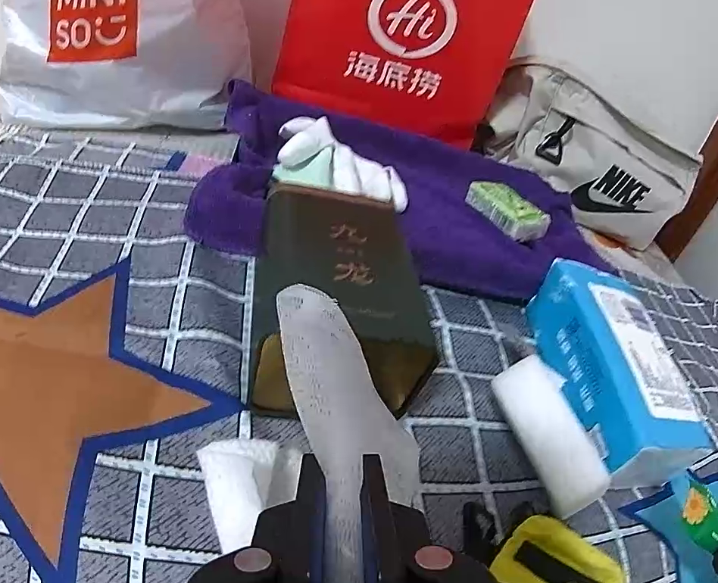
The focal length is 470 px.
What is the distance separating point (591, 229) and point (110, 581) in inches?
24.36

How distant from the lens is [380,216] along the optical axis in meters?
0.269

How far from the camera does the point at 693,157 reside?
0.522 meters

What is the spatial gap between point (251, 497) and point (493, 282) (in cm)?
24.5

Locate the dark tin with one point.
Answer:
(346, 294)

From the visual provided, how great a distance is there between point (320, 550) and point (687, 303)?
64.1 cm

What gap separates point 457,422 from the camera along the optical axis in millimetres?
252

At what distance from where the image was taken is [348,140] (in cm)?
45.6

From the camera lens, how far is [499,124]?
1.660 ft

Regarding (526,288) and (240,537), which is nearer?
(240,537)

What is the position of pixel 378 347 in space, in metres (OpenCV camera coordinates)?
(0.008, 0.024, 0.196)

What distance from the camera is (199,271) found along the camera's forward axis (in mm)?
269

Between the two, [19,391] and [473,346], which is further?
[473,346]

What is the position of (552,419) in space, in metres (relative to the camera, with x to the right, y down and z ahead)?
(0.097, 0.062, 0.212)

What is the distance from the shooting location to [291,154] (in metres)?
0.360

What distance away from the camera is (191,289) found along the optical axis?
10.11 inches

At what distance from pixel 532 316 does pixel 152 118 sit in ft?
1.187

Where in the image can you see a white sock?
[338,400]

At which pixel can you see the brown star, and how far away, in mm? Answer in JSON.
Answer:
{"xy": [43, 385], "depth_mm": 185}

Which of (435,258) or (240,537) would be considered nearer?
(240,537)
